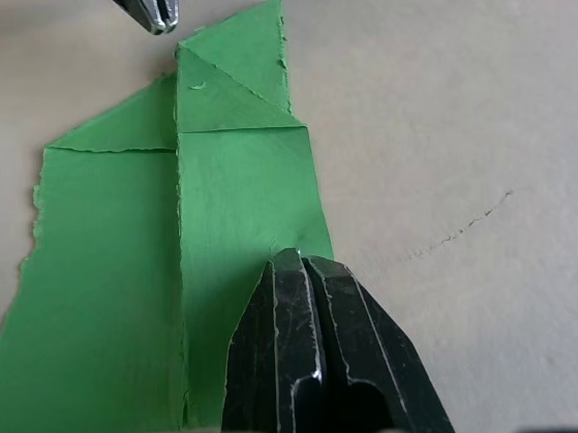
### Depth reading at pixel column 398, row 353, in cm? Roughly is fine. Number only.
6

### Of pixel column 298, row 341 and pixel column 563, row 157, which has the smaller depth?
pixel column 298, row 341

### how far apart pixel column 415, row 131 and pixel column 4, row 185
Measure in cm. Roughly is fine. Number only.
12

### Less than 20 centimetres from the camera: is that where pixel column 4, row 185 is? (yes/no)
yes

